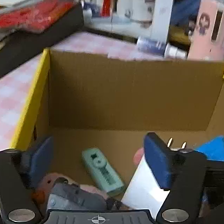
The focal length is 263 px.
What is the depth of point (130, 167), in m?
0.307
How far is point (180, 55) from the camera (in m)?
0.574
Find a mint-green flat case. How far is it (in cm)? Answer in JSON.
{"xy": [102, 172], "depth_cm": 28.4}
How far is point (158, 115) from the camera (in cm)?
35.2
